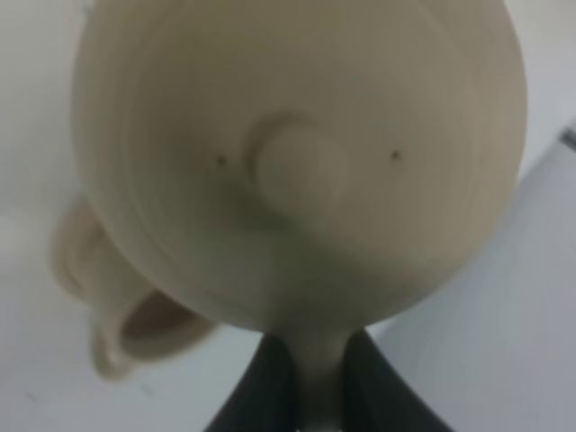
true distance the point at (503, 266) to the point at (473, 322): 6 centimeters.
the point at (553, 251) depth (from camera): 51 centimeters.
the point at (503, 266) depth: 53 centimeters.
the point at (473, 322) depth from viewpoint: 54 centimeters.
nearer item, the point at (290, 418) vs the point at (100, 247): The point at (290, 418).
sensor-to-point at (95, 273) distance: 22 centimeters.
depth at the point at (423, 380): 56 centimeters.
